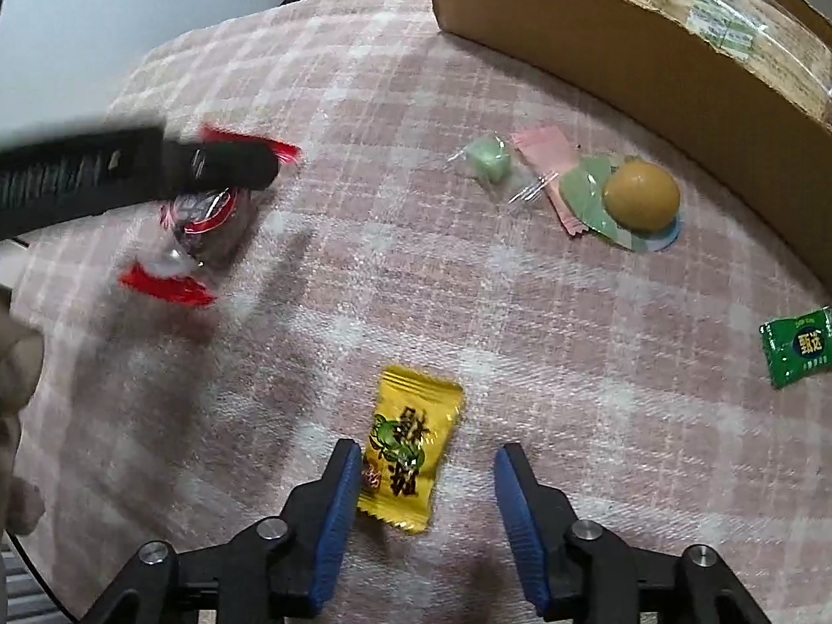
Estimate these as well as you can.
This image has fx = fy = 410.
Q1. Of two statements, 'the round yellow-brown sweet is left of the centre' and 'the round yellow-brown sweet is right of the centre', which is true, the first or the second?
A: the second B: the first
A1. A

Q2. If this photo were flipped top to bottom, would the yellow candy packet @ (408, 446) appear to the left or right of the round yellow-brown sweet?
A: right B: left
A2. B

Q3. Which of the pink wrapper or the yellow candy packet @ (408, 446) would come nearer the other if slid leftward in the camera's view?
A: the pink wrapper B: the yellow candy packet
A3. A

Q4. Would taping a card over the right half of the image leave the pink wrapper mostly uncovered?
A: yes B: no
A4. B

